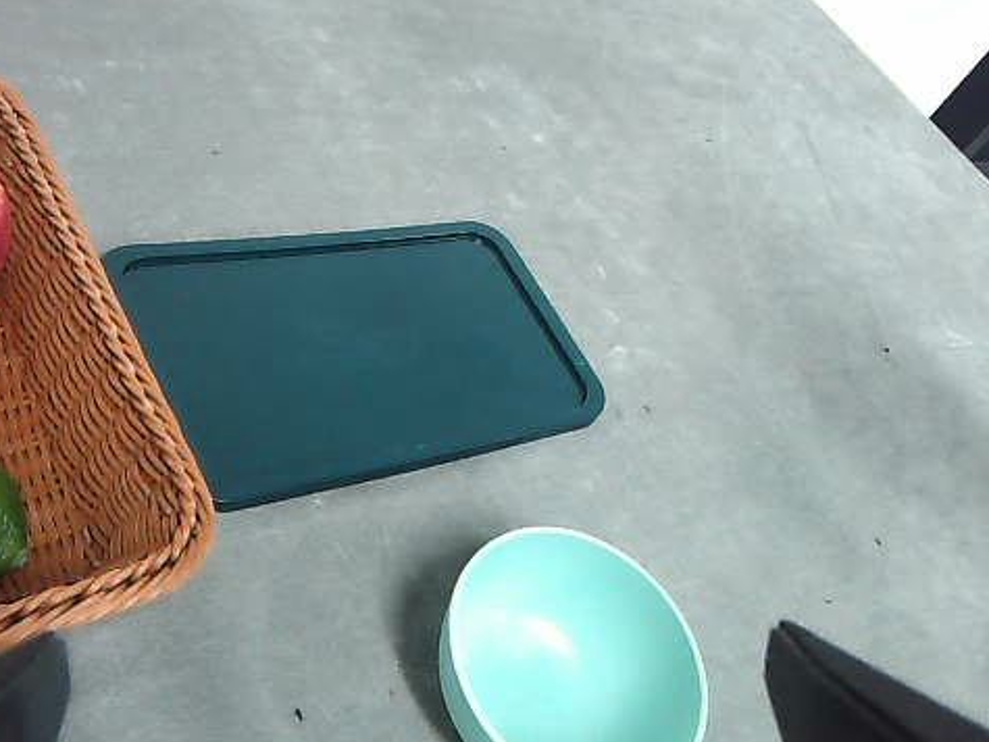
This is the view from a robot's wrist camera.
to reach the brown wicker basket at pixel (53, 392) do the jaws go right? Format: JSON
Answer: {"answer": false}
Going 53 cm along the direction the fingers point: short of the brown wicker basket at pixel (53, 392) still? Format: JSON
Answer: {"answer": false}
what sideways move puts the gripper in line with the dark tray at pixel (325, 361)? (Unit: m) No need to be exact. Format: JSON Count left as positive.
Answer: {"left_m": 0.05}
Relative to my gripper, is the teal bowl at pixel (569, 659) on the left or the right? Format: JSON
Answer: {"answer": "right"}
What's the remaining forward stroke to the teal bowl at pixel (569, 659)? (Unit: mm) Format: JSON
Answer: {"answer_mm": 277}
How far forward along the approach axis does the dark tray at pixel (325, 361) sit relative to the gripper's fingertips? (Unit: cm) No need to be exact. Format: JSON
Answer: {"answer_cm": 39}
